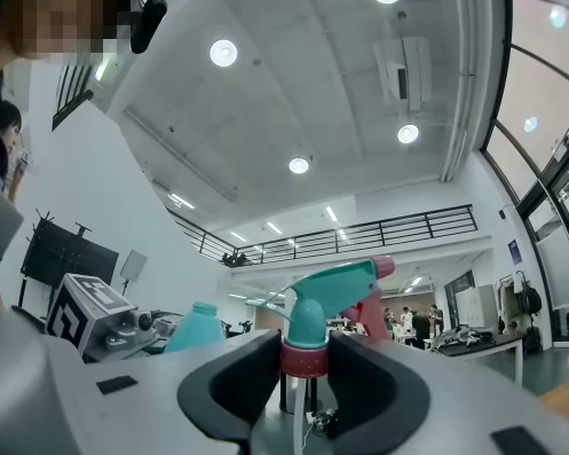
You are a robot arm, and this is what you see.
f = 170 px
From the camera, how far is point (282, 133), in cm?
403.2 cm.
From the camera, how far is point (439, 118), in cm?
271.6 cm.
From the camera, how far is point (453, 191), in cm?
310.2 cm.
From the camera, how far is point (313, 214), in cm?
599.6 cm.
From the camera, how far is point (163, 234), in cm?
278.0 cm.
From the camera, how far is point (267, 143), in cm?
427.8 cm.
